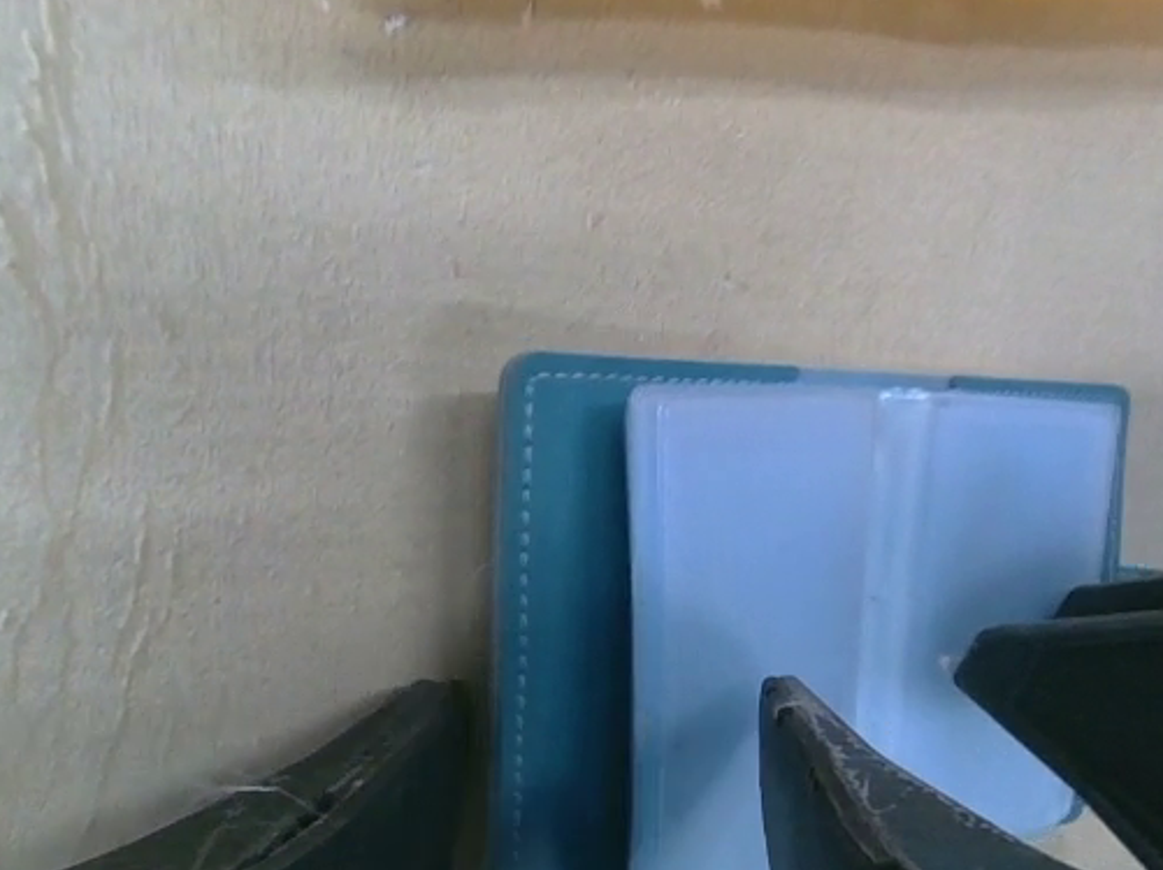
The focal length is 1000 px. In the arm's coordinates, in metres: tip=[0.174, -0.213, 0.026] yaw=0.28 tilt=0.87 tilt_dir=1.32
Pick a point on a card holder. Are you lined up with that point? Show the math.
Card holder: pixel (864, 516)
Spot straight below the gripper: (581, 692)
Offset right in the image ≈ 0.054 m
Offset up in the image ≈ 0.026 m
Image right, in the arm's axes = (cos(yaw), sin(yaw)) = (cos(0.28), sin(0.28)) = (0.961, 0.276)
Image up, in the arm's axes = (-sin(yaw), cos(yaw)) = (-0.276, 0.961)
Move = offset right * image right + offset up * image up = 0.054 * (0.961, 0.276) + 0.026 * (-0.276, 0.961) = (0.045, 0.040) m
Target = tip + move = (0.174, -0.213) + (0.045, 0.040) = (0.219, -0.173) m
Distance to move = sqrt(0.045^2 + 0.040^2) = 0.060 m
Lined up (within 0.02 m)? 0.060 >= 0.02, so no
